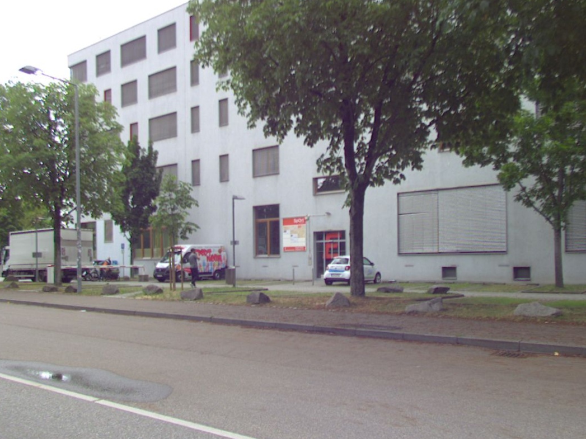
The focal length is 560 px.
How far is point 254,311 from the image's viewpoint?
14356mm

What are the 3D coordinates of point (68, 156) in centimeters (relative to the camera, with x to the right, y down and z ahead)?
(-1043, -284, 2543)

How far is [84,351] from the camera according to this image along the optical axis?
30.7ft

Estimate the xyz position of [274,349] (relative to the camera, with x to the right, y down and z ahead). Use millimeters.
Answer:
(-318, 2132, 9301)

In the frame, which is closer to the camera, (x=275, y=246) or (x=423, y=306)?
(x=423, y=306)

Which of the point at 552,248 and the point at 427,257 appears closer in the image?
the point at 552,248

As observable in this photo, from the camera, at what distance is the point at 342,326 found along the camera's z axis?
1119 centimetres

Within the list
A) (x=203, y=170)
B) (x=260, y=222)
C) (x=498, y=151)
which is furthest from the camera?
(x=203, y=170)

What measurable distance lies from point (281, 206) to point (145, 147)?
48.9 ft

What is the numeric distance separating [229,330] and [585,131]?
19.9 metres

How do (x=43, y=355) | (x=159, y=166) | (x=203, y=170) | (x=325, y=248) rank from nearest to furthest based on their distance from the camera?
(x=43, y=355), (x=325, y=248), (x=203, y=170), (x=159, y=166)

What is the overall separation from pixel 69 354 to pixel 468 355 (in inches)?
254

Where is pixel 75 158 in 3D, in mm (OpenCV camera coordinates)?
(-10329, -2811, 26116)

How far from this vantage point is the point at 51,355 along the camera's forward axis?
8916 millimetres

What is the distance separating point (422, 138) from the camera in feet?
55.3

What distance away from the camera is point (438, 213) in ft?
101

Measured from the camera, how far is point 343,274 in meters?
28.5

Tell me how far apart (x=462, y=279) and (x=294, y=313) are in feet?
59.2

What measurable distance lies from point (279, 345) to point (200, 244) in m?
32.1

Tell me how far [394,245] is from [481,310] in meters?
19.2

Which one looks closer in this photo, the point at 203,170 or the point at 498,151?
the point at 498,151

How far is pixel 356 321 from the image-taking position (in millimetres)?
12201

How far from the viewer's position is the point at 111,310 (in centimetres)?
1579
